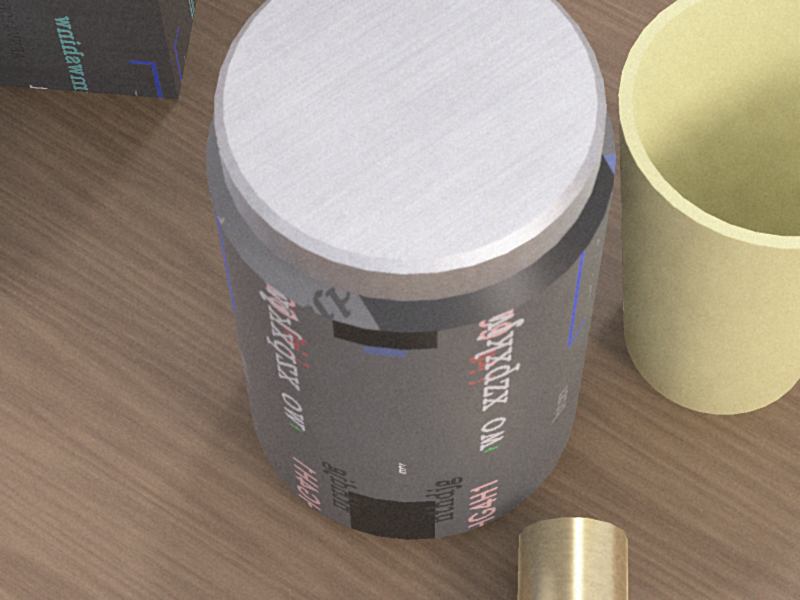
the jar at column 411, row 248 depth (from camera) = 36.9cm
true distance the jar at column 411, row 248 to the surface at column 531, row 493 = 13.7cm
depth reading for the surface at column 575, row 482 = 49.7cm
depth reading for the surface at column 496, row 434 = 43.7cm
